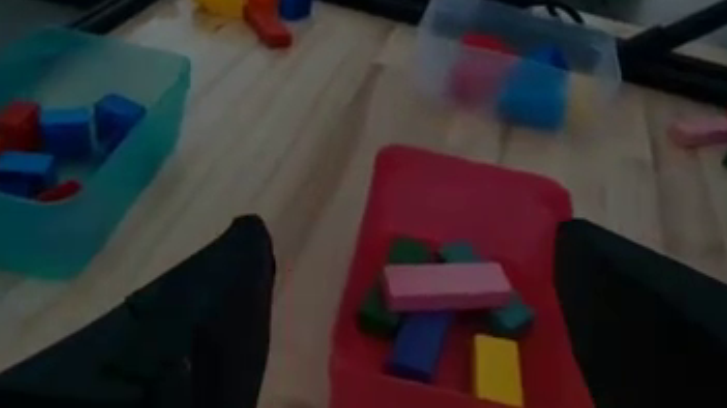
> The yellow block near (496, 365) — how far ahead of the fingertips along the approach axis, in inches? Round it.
About 8 in
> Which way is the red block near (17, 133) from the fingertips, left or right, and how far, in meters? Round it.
Left by 0.24 m
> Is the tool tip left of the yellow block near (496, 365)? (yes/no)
Yes
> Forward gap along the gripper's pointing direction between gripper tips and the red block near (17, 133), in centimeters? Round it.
About 33 cm
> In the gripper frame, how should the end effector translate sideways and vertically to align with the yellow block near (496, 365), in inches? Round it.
Right by 2 in / down by 7 in
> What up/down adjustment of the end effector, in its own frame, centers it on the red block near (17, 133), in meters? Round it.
Down by 0.10 m
